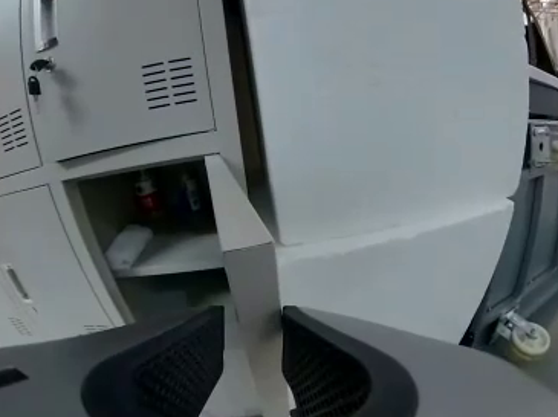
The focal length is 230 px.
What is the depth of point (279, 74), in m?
0.250
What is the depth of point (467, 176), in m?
0.302
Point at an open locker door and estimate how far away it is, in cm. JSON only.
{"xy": [233, 242], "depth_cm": 8.4}
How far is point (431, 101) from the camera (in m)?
0.262
